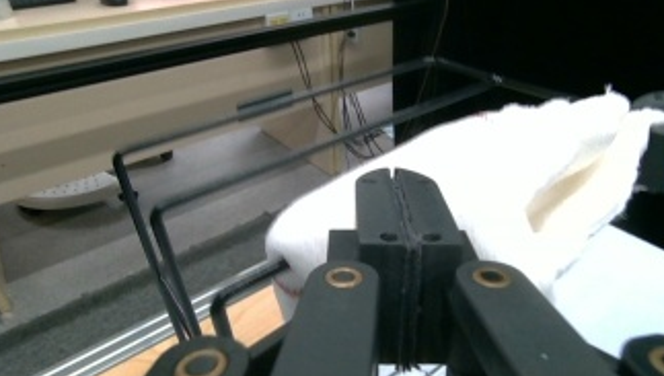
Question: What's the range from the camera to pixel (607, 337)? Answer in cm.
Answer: Pixel (607, 337) sits about 40.9 centimeters away.

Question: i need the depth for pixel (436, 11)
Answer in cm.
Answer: That's 129.5 centimeters.

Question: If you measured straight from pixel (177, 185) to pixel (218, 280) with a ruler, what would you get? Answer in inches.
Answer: Somewhere around 22.6 inches.

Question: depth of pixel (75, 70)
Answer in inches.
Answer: Its depth is about 32.9 inches.

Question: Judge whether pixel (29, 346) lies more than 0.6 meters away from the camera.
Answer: yes

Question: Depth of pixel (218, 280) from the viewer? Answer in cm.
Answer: It's 139.0 centimeters away.

